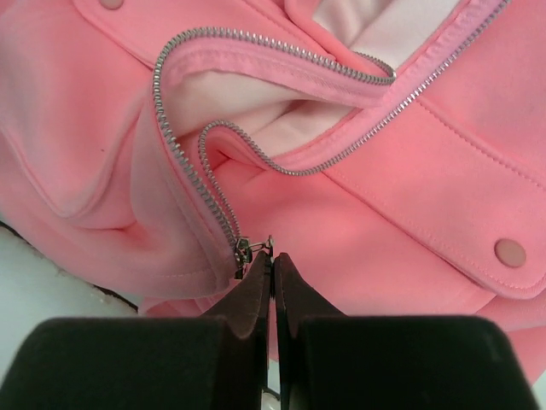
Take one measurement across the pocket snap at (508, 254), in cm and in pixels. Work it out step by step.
Physical size ≈ 1.5 cm
Edge pixels: (502, 263), (518, 243)
Apparent size = √((518 − 502)² + (263 − 243)²) = 26 px
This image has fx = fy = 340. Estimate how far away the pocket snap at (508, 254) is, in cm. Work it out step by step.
Depth = focal length × physical size / apparent size = 340 × 1.5 / 26 = 19.6 cm
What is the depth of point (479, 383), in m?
0.030
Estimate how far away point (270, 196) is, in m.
0.200
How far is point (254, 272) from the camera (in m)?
0.115
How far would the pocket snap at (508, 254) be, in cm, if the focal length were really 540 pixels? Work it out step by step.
Depth = focal length × physical size / apparent size = 540 × 1.5 / 26 = 31.2 cm
